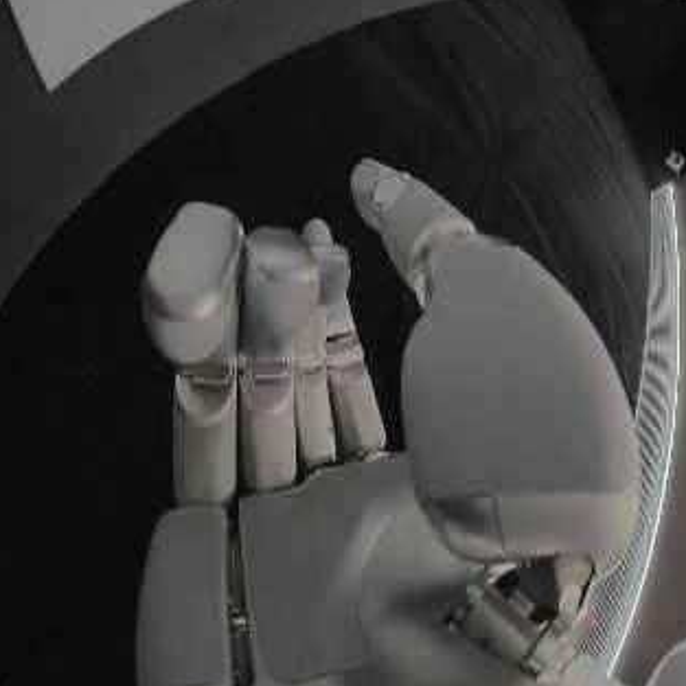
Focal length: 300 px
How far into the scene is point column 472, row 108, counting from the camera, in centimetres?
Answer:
Close to 77.3cm.
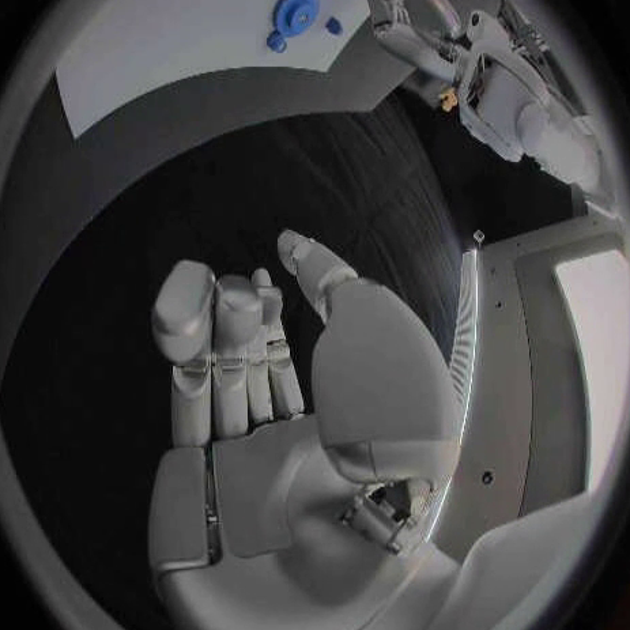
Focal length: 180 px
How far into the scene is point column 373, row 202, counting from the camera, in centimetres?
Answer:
Close to 96.6cm.
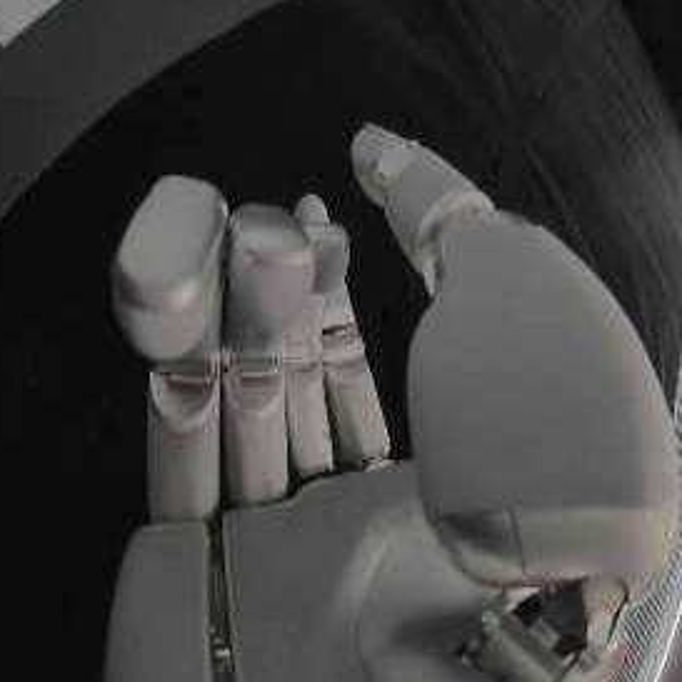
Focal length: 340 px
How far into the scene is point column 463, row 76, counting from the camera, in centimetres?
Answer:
Close to 73.0cm.
